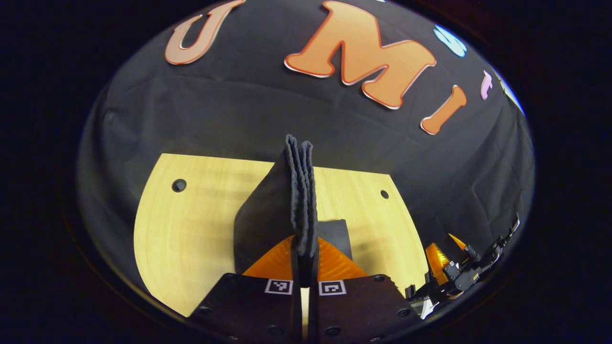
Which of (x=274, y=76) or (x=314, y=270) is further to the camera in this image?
(x=274, y=76)

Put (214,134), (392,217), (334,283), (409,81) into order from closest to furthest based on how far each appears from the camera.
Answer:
(334,283), (409,81), (214,134), (392,217)

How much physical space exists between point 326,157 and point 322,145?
0.263 feet

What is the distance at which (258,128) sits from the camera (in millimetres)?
434

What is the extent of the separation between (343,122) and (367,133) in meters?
0.110

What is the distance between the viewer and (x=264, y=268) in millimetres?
84

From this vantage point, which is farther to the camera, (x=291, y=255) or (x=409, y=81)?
(x=409, y=81)

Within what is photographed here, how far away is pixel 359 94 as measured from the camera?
353 mm

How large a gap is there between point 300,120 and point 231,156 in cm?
30.2

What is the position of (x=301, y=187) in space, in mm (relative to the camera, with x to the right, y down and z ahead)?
(-4, 12, 140)

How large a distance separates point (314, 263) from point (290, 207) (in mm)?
62

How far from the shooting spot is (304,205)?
13.2cm

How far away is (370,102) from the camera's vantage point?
373 mm

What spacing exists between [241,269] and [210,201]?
0.243m

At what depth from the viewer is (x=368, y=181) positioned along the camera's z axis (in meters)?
0.712

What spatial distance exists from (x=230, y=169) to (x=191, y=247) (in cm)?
33.0

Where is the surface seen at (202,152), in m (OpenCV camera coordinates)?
(-0.391, -0.100, 0.479)

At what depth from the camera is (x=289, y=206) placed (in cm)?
14.0

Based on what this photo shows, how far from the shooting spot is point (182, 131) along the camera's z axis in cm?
37.8

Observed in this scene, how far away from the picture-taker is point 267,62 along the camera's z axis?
0.862 feet

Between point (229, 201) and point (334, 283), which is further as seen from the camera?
point (229, 201)

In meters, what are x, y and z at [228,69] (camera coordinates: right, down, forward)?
(-0.194, -0.303, 0.255)

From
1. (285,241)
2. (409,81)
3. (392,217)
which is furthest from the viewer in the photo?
(392,217)
